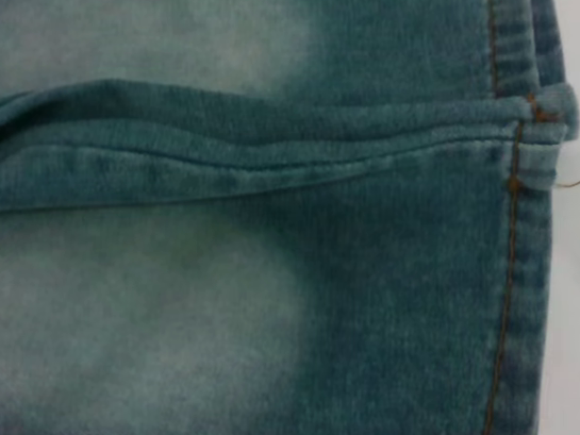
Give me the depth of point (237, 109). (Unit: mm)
About 221 mm.

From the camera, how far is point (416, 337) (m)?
About 0.219 m.

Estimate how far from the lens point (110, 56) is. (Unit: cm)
About 28.1 cm.

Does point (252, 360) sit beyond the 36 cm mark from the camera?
No.

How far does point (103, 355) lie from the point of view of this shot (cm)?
About 23.7 cm.

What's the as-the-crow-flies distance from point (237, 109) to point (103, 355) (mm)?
About 102 mm.

